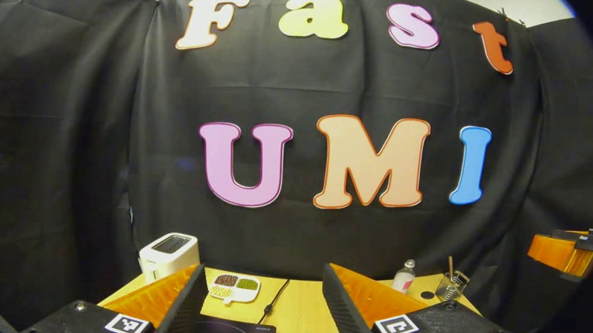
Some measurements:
How far does the spot at [363, 246] lie from the point of view of this shot?
=> Around 27.8 inches.
So how far away from us is the spot at [378, 271] in this picture?
=> Around 28.2 inches.
what depth is the spot at [435, 67] at
=> Around 24.1 inches.
What is the depth value of the divided dish at [234, 286]?
=> Around 25.5 inches.
Need depth of the spot at [441, 206] from the camera.
=> Around 26.2 inches.
